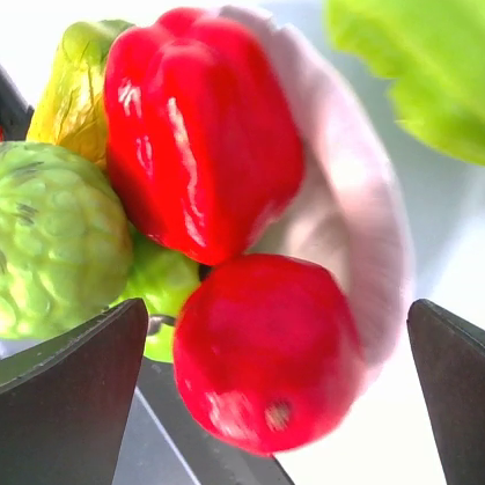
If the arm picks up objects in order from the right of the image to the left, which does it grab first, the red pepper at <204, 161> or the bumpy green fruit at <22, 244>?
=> the red pepper
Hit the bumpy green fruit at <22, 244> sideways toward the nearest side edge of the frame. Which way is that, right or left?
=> left
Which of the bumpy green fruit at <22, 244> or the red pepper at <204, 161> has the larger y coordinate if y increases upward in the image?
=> the red pepper
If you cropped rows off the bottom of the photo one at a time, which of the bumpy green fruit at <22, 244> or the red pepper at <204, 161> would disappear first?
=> the bumpy green fruit
